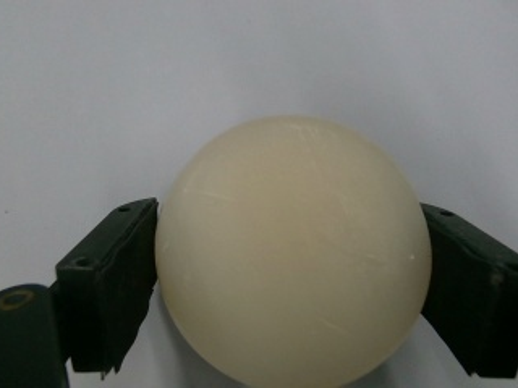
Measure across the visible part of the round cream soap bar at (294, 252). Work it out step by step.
Real span ≈ 5.6 cm
Opposite edges: (156, 252), (429, 252)
Span in the image = 429 - 156 = 273 px
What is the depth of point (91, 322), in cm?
6.2
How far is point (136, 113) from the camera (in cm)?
12.4
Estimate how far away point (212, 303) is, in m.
0.07
